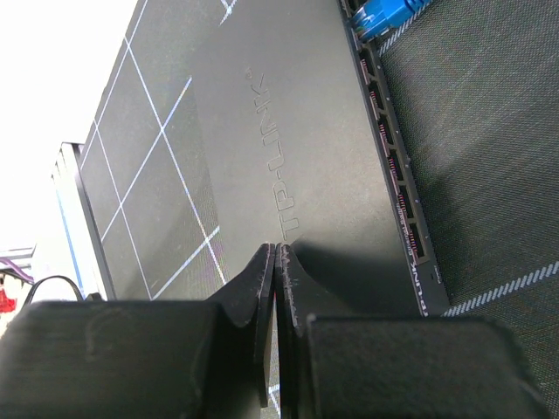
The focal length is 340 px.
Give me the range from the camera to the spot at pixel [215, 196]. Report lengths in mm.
Approximately 190 mm.

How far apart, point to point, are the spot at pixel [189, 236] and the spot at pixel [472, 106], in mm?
Approximately 199 mm.

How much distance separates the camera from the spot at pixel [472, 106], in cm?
Approximately 12.2 cm.

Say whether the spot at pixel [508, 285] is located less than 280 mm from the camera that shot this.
Yes.

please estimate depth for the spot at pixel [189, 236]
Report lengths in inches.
Approximately 10.0 in.

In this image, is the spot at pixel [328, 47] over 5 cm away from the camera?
Yes.

